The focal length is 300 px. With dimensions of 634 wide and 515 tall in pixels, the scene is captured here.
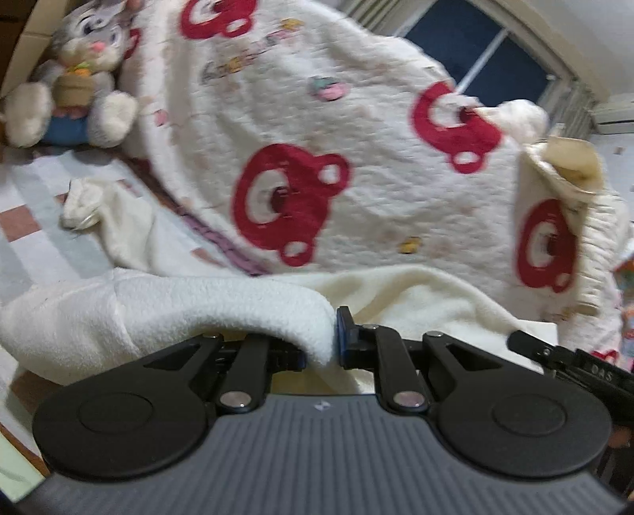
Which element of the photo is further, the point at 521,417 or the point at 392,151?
the point at 392,151

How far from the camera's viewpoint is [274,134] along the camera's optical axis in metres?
0.550

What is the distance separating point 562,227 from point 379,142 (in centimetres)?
48.4

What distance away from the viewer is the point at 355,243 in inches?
22.91

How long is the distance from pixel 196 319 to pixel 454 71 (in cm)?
277.5

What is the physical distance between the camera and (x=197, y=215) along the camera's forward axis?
60.8 centimetres

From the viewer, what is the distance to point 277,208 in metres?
0.586

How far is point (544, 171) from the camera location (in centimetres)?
50.1

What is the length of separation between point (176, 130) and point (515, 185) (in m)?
0.754

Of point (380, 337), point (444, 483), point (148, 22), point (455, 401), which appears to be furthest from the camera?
point (148, 22)

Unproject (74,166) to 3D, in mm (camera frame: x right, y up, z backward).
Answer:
(-532, 173, -447)

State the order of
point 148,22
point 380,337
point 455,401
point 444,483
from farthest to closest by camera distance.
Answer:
point 148,22
point 380,337
point 455,401
point 444,483

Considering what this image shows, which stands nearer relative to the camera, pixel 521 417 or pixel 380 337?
pixel 521 417

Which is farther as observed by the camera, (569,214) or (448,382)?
(569,214)

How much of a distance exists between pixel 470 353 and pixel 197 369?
82 millimetres

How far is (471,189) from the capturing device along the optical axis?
53.2 cm

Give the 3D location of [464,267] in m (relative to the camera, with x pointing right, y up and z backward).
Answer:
(0.291, -0.040, -0.566)

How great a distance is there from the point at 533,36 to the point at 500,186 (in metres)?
2.753

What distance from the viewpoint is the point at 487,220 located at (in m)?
0.539

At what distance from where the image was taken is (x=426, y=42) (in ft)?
6.639

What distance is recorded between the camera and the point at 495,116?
25.31 inches

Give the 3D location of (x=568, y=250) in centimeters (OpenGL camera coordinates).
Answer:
(58.7, -0.7, -53.5)

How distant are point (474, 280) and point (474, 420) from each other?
1.950 feet
